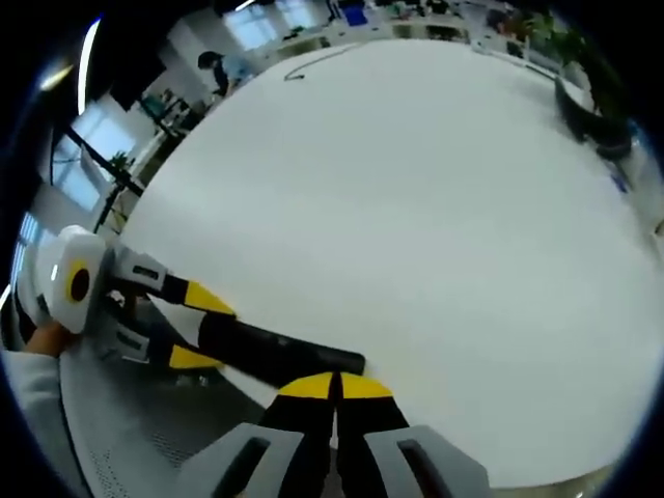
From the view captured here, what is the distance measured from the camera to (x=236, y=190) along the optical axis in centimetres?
25.9

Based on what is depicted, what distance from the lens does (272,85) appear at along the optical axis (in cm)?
48.7

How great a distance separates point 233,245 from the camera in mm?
214

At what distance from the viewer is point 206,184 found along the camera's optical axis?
305 mm

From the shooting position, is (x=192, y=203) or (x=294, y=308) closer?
(x=294, y=308)

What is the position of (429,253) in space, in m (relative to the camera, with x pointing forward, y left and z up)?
(0.148, -0.068, 0.009)

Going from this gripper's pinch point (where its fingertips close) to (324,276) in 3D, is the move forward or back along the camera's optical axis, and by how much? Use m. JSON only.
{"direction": "forward", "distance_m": 0.039}

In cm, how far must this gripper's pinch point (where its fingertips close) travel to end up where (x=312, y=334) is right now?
3.6

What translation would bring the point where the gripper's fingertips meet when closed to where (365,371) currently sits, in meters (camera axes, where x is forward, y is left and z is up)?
(0.002, -0.009, -0.013)

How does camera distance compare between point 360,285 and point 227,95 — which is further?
point 227,95

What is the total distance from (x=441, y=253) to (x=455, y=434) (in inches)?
5.01

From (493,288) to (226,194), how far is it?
315 mm

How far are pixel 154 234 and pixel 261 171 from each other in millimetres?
273

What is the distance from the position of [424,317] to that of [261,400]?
0.134 meters

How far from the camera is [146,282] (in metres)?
0.129

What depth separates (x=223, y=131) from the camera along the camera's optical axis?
16.22 inches

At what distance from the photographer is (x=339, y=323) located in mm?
149

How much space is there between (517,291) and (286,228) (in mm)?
200

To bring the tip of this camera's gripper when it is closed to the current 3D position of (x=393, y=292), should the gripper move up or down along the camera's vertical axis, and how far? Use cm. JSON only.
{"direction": "up", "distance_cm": 3.8}

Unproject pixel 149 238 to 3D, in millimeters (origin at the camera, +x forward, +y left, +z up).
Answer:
(323, 372, 58)

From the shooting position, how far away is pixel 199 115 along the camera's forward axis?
5.179ft

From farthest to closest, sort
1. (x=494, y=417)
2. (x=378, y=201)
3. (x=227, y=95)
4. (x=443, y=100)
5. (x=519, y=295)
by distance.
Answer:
(x=227, y=95), (x=443, y=100), (x=378, y=201), (x=519, y=295), (x=494, y=417)

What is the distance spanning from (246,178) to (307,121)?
0.131m

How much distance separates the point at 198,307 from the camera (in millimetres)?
148

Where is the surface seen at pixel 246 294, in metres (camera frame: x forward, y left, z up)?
(0.183, 0.078, -0.024)

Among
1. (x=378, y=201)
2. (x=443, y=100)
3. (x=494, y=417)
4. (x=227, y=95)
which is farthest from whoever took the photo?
(x=227, y=95)

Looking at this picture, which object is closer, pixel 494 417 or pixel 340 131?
pixel 494 417
